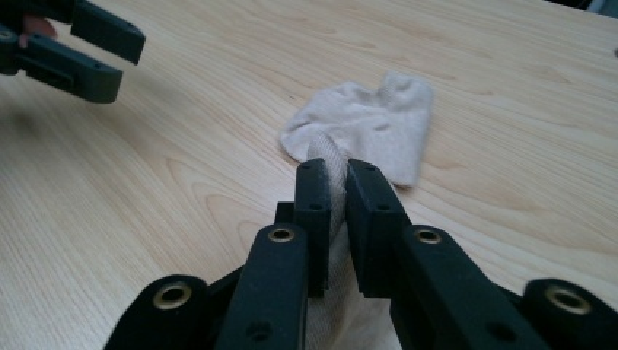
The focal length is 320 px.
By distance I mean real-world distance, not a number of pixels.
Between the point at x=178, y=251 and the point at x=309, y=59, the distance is 8 inches.
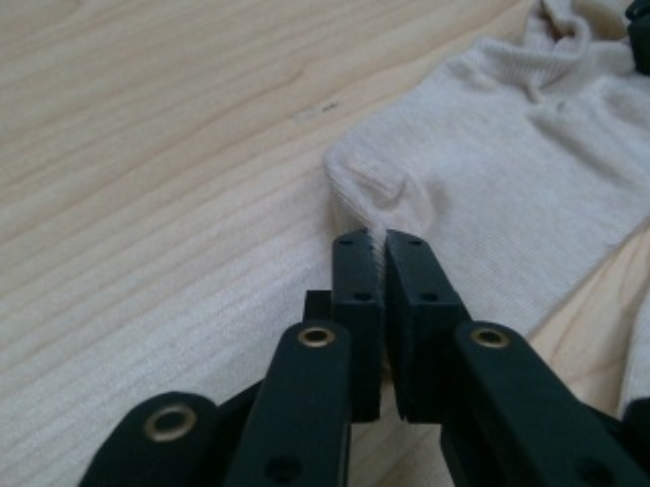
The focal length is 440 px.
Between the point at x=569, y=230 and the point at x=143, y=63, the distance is 6 inches.
